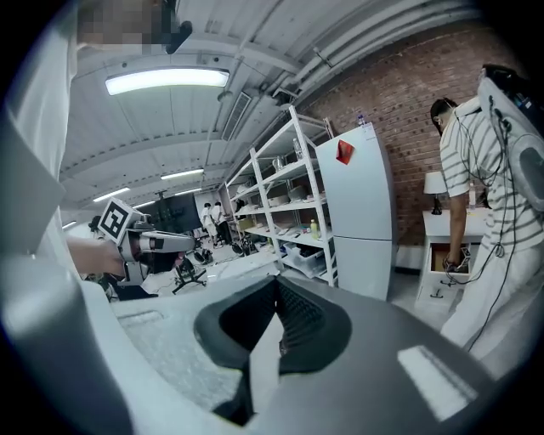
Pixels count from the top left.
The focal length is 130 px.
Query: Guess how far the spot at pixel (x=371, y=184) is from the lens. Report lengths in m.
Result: It's roughly 0.782 m from the lens.
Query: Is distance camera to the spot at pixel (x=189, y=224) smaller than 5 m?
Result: yes
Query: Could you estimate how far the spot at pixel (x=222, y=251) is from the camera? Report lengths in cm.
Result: It's about 370.2 cm away.
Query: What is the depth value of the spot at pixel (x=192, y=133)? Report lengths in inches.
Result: I'd estimate 85.2 in.
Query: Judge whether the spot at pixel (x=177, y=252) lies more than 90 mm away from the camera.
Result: yes
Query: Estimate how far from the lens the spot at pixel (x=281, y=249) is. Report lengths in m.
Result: 2.279 m from the camera.
